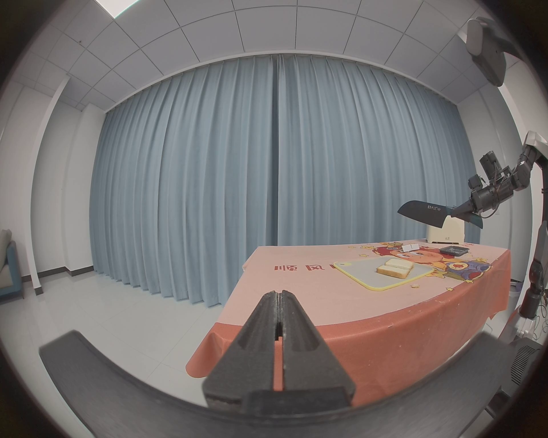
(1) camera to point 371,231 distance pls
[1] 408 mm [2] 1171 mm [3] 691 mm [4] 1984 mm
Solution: 2
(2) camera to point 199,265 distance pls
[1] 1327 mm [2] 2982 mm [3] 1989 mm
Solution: 1
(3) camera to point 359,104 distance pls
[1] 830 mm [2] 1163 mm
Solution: 2
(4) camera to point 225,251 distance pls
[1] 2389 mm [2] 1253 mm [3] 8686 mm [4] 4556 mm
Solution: 2
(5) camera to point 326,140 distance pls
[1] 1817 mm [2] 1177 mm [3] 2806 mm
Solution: 2
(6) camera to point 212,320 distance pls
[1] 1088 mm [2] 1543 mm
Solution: 1
